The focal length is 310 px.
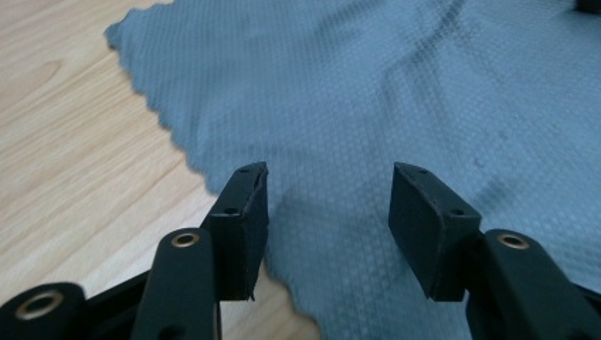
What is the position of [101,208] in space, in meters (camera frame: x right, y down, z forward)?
(-0.076, 0.015, 0.117)

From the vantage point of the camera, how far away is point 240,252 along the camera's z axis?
71 millimetres

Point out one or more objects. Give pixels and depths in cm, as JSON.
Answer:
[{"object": "cloth", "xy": [390, 91], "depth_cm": 13.6}]

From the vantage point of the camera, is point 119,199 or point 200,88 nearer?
point 119,199

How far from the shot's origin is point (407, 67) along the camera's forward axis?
142 mm

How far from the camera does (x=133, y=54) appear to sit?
0.157m

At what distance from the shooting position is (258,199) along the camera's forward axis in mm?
84

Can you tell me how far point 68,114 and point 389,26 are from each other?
0.526 feet

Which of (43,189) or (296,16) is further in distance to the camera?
(296,16)

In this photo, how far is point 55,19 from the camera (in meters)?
0.175

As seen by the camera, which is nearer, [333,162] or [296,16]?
[333,162]

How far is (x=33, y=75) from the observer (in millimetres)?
153

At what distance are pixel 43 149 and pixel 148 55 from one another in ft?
0.211

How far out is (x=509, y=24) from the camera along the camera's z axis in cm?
15.1

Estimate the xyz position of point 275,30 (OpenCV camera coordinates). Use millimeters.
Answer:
(-13, -73, 161)

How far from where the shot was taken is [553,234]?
10.4 cm

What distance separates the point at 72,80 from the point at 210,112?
0.076m

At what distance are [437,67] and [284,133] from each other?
7.6 centimetres
